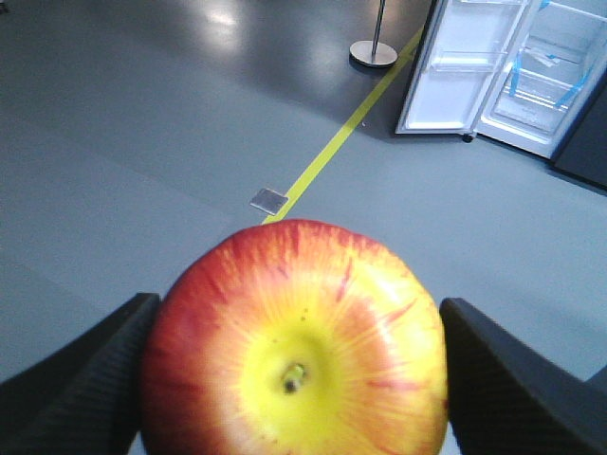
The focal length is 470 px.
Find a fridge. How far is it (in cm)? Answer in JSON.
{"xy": [508, 70], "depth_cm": 199.0}
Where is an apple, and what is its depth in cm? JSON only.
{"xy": [296, 341], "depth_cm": 10.0}
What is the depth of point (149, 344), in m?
0.102
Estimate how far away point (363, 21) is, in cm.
301.7
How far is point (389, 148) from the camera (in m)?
2.109
